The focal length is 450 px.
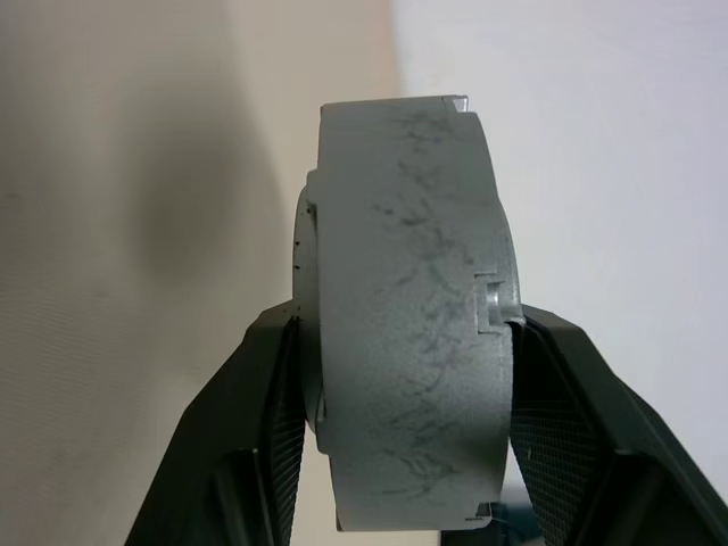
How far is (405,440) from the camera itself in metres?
0.071

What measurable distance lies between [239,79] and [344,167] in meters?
0.136

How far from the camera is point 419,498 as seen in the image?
0.253 ft

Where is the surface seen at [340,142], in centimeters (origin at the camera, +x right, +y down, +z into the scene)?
(-0.4, -2.5, 8.6)

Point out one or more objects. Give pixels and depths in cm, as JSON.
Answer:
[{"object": "disc", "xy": [403, 342], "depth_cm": 6.7}]

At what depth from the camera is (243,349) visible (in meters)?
0.076

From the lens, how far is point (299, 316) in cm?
8.5

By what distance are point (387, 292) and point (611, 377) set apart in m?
0.035

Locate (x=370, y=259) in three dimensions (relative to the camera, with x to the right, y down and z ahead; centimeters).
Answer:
(0.1, -0.2, 7.1)

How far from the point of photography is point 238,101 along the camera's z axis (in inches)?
7.44

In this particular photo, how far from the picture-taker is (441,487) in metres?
0.076

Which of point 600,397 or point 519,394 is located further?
point 519,394

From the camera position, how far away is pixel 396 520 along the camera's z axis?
81mm

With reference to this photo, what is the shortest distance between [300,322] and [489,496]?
45 millimetres

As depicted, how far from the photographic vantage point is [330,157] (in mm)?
83

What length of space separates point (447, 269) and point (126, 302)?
86 millimetres
